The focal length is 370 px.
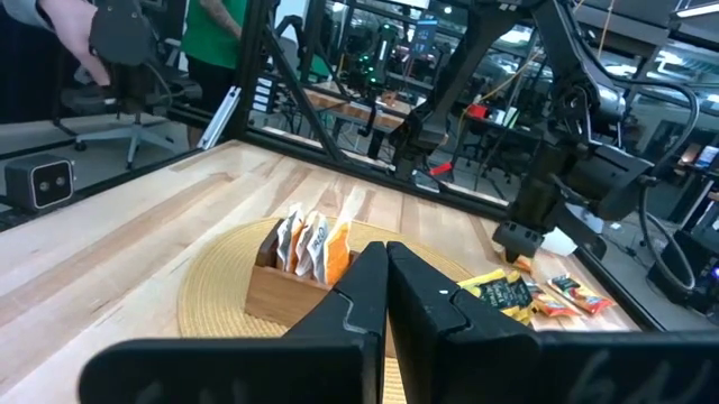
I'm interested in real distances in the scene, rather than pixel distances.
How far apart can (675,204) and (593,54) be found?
4.75 m

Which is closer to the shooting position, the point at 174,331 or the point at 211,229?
the point at 174,331

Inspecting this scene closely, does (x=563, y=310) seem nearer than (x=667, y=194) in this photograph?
Yes

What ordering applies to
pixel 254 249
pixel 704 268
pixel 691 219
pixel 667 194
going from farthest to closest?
1. pixel 667 194
2. pixel 691 219
3. pixel 704 268
4. pixel 254 249

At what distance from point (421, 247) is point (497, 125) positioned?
3937 mm

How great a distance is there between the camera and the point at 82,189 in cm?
42.9

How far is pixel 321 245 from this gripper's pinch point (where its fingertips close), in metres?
0.20

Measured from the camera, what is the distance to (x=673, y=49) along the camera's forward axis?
12.259 feet

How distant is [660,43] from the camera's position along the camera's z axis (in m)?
3.54

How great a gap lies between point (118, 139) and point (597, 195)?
331.0 centimetres

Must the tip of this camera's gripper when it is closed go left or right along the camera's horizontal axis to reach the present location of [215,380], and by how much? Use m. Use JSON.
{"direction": "left", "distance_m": 0.025}

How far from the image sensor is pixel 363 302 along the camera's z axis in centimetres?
6.9

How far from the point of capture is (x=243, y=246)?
420mm

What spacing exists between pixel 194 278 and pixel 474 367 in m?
0.35

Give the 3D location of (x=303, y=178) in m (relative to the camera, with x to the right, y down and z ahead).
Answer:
(-0.097, -0.043, 0.666)

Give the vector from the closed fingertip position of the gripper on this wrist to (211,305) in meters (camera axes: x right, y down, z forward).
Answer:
(-0.139, 0.073, 0.213)

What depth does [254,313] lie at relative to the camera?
321 mm

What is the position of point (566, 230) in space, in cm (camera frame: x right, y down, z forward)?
(29.0, 3.9, 50.3)

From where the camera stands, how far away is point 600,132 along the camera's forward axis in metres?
0.44

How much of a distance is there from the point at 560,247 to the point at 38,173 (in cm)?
76.4

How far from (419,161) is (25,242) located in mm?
616

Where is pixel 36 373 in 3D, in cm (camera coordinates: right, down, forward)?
(-20.3, 10.8, 22.9)

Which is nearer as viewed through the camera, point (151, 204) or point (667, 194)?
point (151, 204)

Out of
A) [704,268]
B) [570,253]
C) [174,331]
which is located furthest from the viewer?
[704,268]

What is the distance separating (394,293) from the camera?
0.289 feet

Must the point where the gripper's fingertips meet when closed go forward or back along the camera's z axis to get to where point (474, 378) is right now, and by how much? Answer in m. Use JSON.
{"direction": "back", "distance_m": 0.063}

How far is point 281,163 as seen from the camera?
0.71 meters
